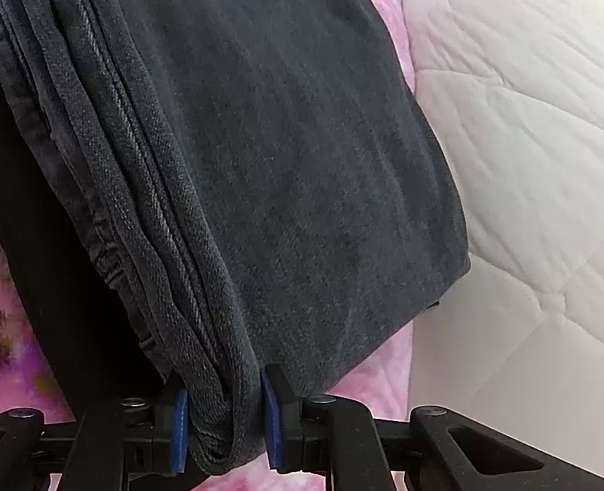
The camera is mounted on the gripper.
Relative to the camera, the jeans at [260, 94] sits at a depth of 192 millimetres.
The depth of the white quilted cover at [563, 127] is 373 millimetres.
The estimated distance from the white quilted cover at [563, 127] to point [73, 44] is 386 millimetres.
The camera is separated from the black garment at [23, 194] by 149 millimetres.
In camera coordinates, point [62, 439] has a depth of 77 millimetres.
